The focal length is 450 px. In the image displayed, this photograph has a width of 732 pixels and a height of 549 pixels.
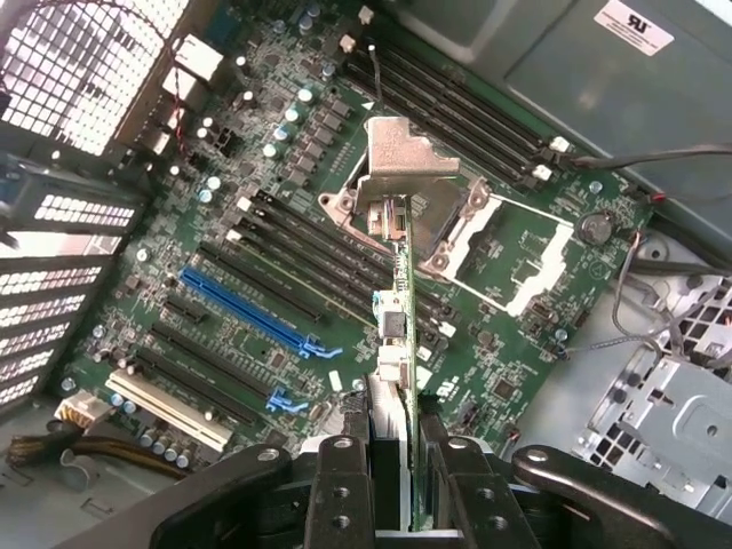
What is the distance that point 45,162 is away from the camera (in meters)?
0.206

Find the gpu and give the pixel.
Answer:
[395, 326]

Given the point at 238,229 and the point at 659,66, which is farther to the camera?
the point at 238,229

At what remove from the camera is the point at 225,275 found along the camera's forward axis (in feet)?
0.962

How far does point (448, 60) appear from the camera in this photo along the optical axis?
0.944 ft

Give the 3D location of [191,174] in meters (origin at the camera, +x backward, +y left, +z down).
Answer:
(-0.289, 0.111, -0.068)

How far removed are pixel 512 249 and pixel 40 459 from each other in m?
0.300

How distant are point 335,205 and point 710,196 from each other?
225mm

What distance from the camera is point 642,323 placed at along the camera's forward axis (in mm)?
322

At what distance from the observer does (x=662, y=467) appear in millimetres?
263

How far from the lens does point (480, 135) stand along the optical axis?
0.289 metres

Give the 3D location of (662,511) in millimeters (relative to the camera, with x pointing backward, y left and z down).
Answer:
(-85, -57, 44)

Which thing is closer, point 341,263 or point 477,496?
point 477,496

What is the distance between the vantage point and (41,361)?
276 mm

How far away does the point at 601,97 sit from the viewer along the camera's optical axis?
0.239 meters

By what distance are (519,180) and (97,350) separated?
0.972 feet

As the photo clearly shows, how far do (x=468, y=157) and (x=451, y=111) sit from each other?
0.103ft

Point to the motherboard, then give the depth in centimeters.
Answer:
[230,229], 29.1 centimeters
